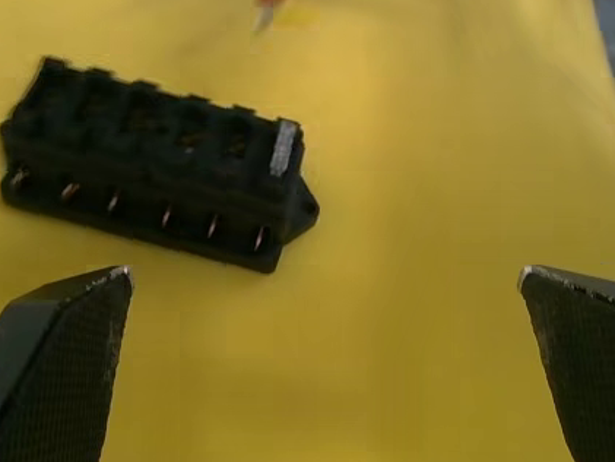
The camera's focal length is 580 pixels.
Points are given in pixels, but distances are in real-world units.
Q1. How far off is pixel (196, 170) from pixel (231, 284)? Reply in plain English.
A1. Roughly 3.9 cm in a straight line.

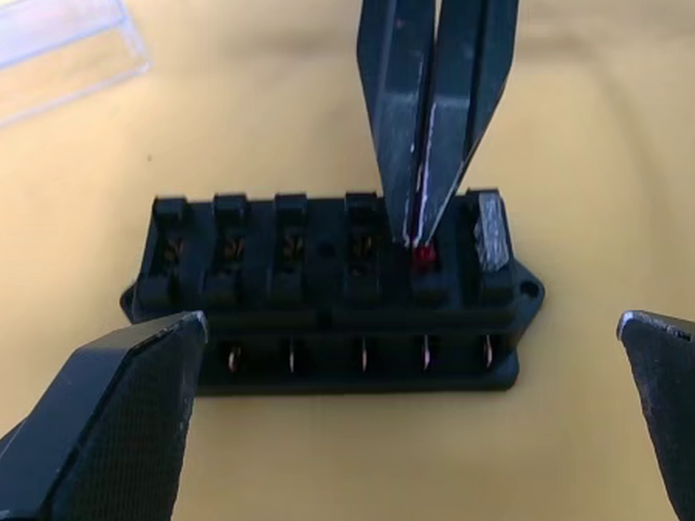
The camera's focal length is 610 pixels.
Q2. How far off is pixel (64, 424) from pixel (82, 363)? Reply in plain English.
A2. Roughly 1.1 cm in a straight line.

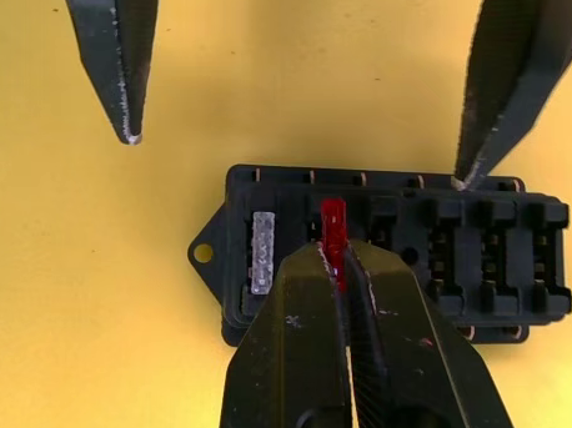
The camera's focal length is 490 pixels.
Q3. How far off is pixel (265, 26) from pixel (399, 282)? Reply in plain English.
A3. Roughly 10.5 cm in a straight line.

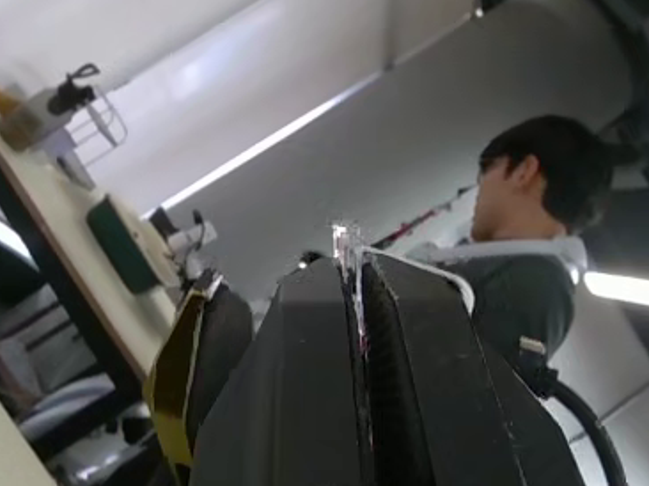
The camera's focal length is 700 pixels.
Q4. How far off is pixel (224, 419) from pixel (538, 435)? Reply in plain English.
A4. Roughly 3.0 cm in a straight line.

